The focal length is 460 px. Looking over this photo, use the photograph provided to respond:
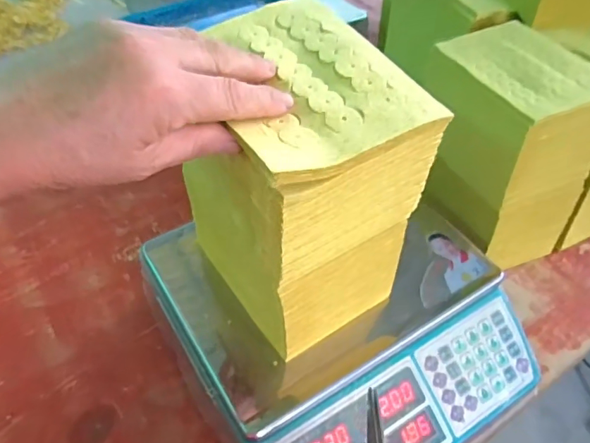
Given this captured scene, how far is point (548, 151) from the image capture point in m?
0.478

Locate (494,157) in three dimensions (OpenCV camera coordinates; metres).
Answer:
(0.209, -0.067, 0.499)

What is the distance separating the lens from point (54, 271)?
565 mm

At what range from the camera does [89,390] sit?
0.473 m

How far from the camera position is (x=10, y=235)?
597 millimetres

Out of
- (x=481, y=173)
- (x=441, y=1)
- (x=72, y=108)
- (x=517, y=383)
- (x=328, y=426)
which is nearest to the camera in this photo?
(x=72, y=108)

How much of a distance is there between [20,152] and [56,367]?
0.369m

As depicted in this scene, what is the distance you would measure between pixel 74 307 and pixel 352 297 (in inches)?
13.25

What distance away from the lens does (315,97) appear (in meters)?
0.282

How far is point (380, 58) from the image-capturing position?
30.6 centimetres

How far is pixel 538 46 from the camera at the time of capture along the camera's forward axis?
51.6 centimetres

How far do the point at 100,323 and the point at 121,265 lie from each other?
0.271 feet

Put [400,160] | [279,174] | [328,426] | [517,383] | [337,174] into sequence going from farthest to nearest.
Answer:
1. [517,383]
2. [328,426]
3. [400,160]
4. [337,174]
5. [279,174]

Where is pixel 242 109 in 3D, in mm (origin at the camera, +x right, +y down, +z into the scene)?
(-28, -59, 247)

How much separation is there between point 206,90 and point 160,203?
440 millimetres

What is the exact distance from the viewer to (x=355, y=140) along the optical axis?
25.8cm

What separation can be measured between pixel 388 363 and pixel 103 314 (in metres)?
0.325

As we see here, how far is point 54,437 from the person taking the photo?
442 mm

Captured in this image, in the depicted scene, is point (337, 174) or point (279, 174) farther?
point (337, 174)

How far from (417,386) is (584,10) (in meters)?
0.474

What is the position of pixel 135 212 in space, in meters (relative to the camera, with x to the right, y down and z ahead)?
(-0.217, -0.012, 0.626)

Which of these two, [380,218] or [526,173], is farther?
[526,173]

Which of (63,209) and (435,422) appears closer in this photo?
(435,422)
